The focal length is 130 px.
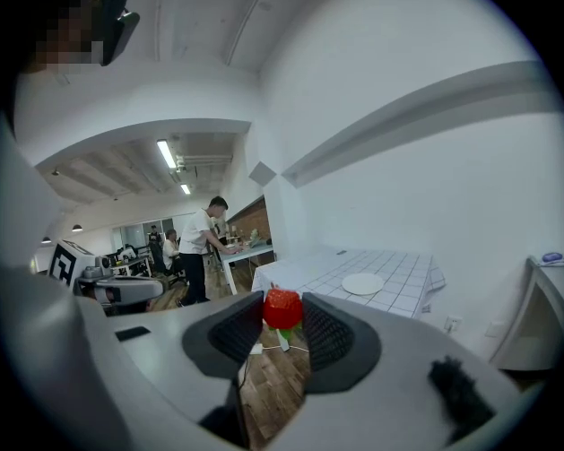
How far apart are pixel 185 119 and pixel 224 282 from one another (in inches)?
102.43

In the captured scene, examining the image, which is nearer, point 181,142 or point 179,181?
point 181,142

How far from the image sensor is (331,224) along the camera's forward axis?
1017mm

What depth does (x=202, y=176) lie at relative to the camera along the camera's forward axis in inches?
168.23

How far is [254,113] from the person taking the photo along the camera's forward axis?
1.23 metres

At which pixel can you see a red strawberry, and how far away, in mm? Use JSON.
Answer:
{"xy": [283, 307], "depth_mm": 99}

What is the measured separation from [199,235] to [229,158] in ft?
8.17

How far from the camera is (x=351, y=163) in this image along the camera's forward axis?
76.6cm

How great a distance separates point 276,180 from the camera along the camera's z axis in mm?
1259

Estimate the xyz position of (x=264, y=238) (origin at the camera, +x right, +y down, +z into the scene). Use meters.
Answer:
(-0.296, 0.234, 2.324)

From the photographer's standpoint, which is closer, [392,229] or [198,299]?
[392,229]

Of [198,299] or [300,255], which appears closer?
[300,255]

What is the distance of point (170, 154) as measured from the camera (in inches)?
87.45

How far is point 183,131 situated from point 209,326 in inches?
70.17

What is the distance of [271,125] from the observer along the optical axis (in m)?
1.23

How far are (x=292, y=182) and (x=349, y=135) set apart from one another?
70.6 centimetres

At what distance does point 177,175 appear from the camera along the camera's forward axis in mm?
3140

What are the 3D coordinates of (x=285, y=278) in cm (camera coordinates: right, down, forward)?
(1.7, 25.5, 62.7)
